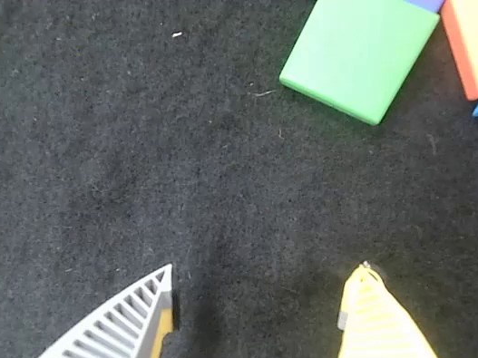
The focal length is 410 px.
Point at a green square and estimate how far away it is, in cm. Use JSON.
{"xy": [356, 50], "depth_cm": 12.5}
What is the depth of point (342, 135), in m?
0.134
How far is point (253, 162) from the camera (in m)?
0.137
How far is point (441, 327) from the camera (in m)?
0.125
